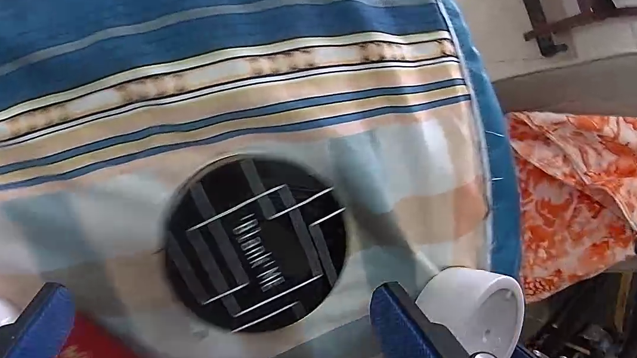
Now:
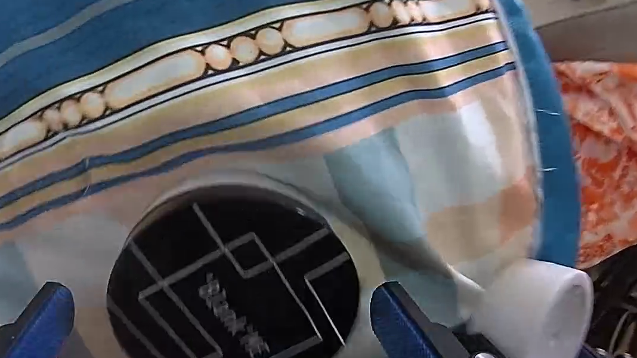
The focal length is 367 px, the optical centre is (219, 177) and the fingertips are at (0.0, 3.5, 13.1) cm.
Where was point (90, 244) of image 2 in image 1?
[135, 197]
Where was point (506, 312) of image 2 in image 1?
[448, 300]
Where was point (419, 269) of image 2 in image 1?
[387, 245]
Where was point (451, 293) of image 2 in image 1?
[413, 269]
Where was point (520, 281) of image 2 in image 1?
[462, 275]
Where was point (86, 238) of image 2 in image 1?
[132, 193]
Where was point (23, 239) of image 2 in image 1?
[78, 189]
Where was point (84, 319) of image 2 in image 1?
[120, 264]
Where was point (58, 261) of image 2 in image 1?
[103, 211]
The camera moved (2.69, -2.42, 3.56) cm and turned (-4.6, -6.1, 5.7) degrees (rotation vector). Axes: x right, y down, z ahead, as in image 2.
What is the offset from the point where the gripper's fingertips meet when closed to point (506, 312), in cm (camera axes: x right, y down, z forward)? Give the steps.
In image 1: (448, 300)
Lens distortion: too large to triangulate
Depth ≈ 11.4 cm
Right of the camera ≈ 12.4 cm
Down from the camera ≈ 5.8 cm
Offset = (right, down, depth) - fingertips = (12.4, 5.8, 11.4) - (0.0, 3.5, 13.1) = (12.4, 2.3, -1.7) cm
Would the fingertips close on that exact spot? no
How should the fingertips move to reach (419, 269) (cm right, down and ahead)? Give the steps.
In image 1: (387, 245)
Lens distortion: too large to triangulate
Depth ≈ 11.6 cm
Right of the camera ≈ 7.2 cm
Down from the camera ≈ 3.3 cm
Offset = (right, down, depth) - fingertips = (7.2, 3.3, 11.6) - (0.0, 3.5, 13.1) = (7.2, -0.2, -1.5) cm
Would the fingertips close on that exact spot? no
